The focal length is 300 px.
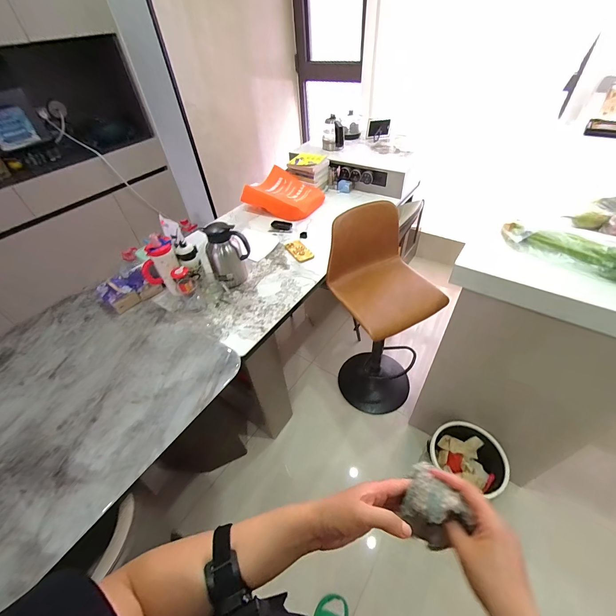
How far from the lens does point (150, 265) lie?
1112mm

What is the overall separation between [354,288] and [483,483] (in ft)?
3.116

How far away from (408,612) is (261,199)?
1954mm

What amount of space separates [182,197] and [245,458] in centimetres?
198.7

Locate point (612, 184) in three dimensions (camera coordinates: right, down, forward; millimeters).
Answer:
(1725, -697, 1686)

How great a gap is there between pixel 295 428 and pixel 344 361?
52.3cm

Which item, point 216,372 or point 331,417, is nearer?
point 216,372

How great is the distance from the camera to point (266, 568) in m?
0.343

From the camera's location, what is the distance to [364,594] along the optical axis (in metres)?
1.138

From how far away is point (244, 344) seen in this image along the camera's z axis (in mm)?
1026

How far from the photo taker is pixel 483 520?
34.4 cm

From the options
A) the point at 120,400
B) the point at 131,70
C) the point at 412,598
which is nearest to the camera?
the point at 120,400

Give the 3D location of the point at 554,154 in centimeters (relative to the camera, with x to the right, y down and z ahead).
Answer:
(148.5, -92.4, 179.5)

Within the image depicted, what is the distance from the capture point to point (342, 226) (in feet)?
3.905

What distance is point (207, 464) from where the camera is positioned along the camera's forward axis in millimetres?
1369

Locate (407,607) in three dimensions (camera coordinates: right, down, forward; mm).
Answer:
(368, 1110, 1105)

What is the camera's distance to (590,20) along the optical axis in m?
1.468

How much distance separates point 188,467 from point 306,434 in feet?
1.898

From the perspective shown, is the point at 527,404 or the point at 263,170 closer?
the point at 527,404

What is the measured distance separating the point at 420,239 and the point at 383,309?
61.81 inches

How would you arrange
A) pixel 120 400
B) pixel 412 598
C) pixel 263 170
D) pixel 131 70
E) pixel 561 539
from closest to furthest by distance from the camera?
pixel 120 400
pixel 412 598
pixel 561 539
pixel 131 70
pixel 263 170

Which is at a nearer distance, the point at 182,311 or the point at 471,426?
the point at 182,311

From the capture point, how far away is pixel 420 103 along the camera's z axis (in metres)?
1.996
